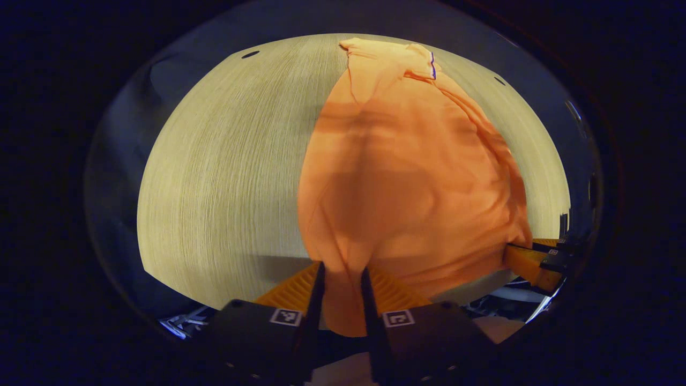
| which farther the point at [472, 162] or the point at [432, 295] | the point at [472, 162] |
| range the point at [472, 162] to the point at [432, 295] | 0.177 meters |
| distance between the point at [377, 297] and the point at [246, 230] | 0.137 meters |
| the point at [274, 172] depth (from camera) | 0.162 meters |
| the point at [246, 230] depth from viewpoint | 0.150 meters |
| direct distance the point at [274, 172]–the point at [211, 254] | 0.133 meters |
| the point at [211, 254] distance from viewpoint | 0.143 meters |
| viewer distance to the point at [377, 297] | 0.090 meters |
